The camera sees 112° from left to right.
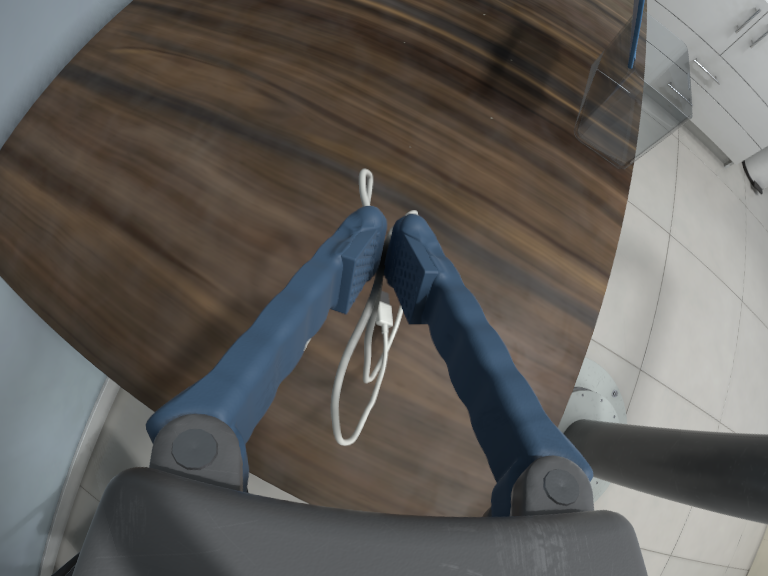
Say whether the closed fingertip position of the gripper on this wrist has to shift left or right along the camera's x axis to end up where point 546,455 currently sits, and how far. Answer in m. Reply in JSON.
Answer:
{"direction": "right", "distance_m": 0.038}

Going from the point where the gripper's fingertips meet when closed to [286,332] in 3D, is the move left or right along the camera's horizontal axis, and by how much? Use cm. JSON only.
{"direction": "left", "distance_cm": 2.7}

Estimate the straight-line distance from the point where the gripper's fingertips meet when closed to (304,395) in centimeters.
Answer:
19.1

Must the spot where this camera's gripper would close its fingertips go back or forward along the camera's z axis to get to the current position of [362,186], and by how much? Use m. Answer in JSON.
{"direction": "forward", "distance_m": 0.022}

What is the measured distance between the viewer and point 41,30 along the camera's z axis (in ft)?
0.944

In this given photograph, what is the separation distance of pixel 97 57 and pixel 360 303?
1.574ft

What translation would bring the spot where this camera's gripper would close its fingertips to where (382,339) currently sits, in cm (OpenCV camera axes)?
(-0.2, 6.5, 15.9)

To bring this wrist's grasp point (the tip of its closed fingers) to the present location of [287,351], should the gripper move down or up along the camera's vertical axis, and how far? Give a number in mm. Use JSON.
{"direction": "down", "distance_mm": 39}

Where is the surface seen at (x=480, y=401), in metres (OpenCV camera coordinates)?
(0.028, 0.032, 0.107)

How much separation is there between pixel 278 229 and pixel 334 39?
25.2 cm

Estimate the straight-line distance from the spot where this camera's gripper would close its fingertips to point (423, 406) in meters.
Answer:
0.198

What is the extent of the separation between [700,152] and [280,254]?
7.195 feet

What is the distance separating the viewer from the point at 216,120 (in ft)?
1.178

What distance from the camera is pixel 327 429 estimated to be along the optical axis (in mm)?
312

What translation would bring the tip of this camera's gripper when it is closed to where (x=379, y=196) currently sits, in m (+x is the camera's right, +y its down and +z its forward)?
(-0.005, -0.065, 0.187)

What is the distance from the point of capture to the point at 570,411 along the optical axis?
0.969 meters

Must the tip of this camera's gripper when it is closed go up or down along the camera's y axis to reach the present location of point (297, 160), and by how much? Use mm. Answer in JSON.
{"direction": "up", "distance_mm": 102}

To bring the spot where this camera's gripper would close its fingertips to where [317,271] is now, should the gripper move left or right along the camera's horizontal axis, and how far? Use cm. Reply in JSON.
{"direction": "left", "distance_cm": 2.2}

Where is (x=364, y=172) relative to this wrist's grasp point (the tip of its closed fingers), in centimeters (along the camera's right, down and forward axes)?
(-1.1, -4.2, 3.4)

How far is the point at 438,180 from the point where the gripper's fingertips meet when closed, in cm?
22.3
